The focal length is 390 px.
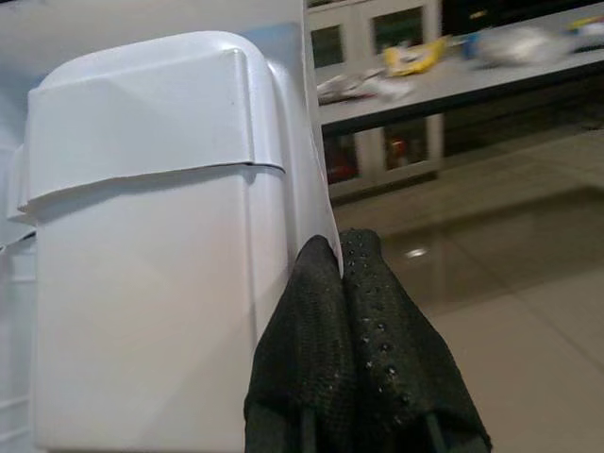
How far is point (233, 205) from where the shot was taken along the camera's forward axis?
93 millimetres

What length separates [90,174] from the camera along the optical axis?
9.8 centimetres

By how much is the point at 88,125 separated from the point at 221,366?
0.070 meters

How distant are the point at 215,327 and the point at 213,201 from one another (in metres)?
0.030

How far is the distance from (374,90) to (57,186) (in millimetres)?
673

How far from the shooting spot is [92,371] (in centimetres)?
9.3

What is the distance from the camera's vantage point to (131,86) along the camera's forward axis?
10.0 cm

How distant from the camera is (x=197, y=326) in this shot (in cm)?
9.0

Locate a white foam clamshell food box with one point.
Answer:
[150, 236]

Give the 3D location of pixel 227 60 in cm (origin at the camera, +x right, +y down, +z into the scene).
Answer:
(-2.0, -4.1, 9.7)

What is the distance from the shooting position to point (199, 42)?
0.331 ft

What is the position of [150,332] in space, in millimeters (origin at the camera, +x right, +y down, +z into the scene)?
(-38, 26, 92)

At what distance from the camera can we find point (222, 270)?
91 millimetres

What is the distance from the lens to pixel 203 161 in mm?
94

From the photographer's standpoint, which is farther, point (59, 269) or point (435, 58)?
point (435, 58)

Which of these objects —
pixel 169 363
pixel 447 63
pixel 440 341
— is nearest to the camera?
pixel 440 341

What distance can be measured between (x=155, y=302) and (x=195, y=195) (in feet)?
0.091
